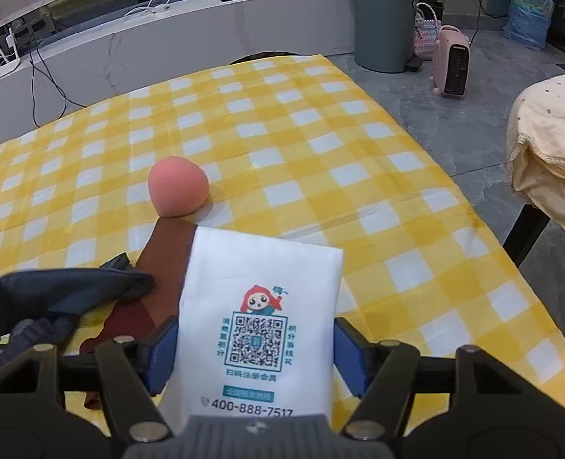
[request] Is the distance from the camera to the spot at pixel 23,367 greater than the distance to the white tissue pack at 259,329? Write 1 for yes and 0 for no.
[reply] 0
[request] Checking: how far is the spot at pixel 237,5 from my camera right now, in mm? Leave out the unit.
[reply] 1175
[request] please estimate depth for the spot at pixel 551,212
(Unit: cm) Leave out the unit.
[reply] 33.0
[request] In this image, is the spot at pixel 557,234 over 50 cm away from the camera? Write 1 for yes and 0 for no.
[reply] 1
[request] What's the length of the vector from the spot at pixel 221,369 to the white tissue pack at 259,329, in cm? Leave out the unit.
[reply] 1.8
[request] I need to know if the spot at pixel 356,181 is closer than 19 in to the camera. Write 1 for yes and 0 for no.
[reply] 1
